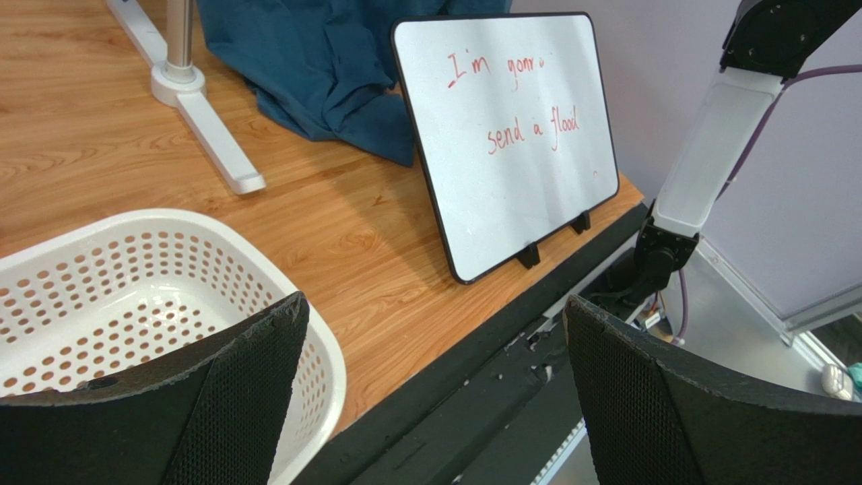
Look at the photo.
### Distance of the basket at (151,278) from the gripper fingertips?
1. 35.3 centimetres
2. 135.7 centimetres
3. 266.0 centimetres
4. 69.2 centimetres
1

